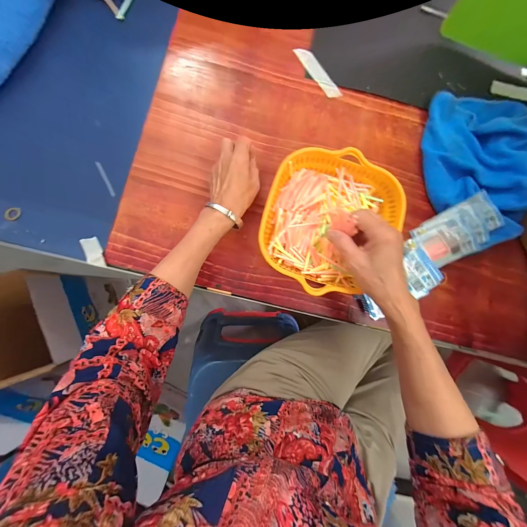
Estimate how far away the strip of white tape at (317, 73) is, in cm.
44.4
